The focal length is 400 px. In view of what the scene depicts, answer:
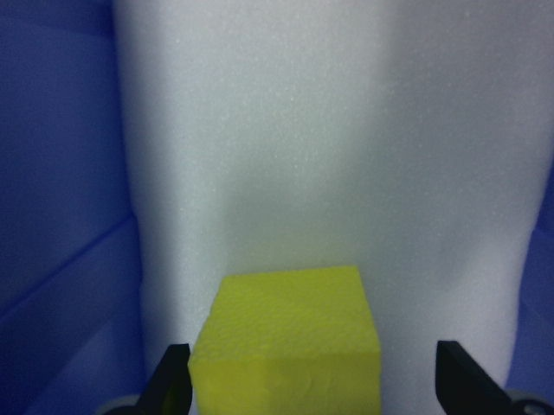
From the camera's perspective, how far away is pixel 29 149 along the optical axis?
11.8cm

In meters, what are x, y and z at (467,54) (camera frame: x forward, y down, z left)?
(0.142, -0.055, -0.066)

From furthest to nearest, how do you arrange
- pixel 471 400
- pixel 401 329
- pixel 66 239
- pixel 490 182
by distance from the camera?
1. pixel 401 329
2. pixel 490 182
3. pixel 66 239
4. pixel 471 400

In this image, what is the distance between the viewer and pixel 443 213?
16.1cm

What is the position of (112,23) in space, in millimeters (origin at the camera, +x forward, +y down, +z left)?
(149, -69, 63)

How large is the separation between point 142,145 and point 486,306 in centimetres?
15.9

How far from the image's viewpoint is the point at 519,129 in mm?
149

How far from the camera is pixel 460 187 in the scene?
0.517 ft

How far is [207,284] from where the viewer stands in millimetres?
179

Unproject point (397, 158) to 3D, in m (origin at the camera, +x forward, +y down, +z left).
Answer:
(0.156, -0.019, -0.046)

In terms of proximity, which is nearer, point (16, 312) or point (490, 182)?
point (16, 312)

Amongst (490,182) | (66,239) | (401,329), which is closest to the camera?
(66,239)

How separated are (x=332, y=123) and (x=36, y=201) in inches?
4.10

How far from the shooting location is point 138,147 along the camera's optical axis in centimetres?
16.3

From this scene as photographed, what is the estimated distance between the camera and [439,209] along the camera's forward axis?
0.161 meters

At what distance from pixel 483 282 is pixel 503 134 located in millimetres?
62

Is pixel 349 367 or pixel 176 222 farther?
pixel 176 222

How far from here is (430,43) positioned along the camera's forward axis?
14.2cm

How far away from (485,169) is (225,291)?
0.113 meters

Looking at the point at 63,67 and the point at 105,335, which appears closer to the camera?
the point at 63,67

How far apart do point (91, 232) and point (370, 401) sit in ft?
0.369

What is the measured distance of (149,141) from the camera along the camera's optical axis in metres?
0.162

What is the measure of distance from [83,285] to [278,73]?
10.5 centimetres
